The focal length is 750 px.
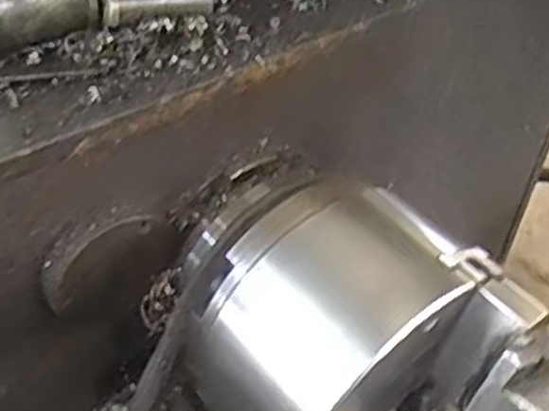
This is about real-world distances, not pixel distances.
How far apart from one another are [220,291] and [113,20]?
0.628ft

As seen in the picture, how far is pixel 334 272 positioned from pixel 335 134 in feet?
0.648

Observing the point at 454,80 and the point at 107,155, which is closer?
the point at 107,155

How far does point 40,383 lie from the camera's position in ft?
1.801

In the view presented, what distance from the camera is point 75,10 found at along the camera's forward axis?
0.476 m

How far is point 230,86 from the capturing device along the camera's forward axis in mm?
498

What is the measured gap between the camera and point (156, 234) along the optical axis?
50.7 cm

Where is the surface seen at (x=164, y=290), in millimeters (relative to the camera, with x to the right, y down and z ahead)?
(-78, 60, 532)

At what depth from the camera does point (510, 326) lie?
43.9 centimetres

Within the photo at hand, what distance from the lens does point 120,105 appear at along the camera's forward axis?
17.91 inches

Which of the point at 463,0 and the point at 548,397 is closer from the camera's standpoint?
the point at 548,397

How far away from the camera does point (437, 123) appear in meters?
0.728

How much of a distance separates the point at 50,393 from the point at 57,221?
0.168 m

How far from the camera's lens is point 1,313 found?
479mm

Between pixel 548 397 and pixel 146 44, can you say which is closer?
pixel 548 397

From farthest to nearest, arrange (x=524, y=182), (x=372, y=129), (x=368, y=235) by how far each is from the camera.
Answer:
(x=524, y=182) → (x=372, y=129) → (x=368, y=235)

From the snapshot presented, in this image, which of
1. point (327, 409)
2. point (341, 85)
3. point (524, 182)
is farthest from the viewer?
point (524, 182)

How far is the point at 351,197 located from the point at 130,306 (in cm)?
18.2

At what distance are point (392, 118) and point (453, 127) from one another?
0.337 feet

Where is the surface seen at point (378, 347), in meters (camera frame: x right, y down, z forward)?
(0.056, 0.078, 0.422)

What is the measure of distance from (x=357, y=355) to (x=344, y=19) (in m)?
0.251

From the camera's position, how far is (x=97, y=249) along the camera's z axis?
1.561 ft

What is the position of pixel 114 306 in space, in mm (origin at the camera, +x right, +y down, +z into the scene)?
(-114, 72, 533)
